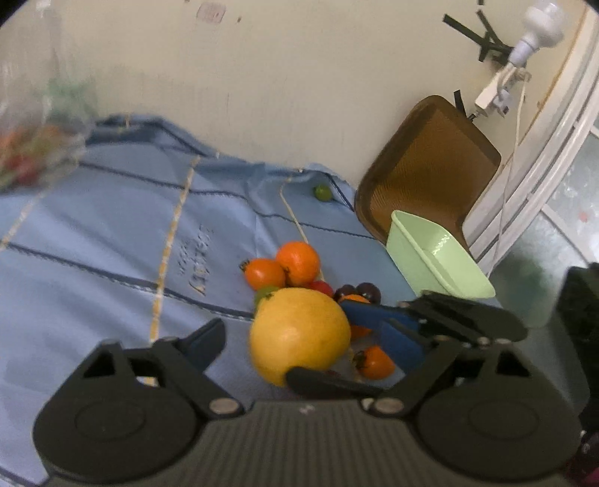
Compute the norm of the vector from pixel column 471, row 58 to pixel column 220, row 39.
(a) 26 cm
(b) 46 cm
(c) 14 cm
(b) 46 cm
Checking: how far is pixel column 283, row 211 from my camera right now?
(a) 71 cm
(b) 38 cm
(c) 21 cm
(b) 38 cm
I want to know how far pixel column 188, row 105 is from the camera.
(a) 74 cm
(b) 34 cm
(b) 34 cm
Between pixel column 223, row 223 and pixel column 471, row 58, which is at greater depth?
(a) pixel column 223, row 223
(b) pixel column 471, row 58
(b) pixel column 471, row 58
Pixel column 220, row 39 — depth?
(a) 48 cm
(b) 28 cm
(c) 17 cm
(b) 28 cm
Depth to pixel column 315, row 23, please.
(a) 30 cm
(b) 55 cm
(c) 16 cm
(a) 30 cm
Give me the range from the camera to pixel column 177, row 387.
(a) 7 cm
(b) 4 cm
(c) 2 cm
(a) 7 cm
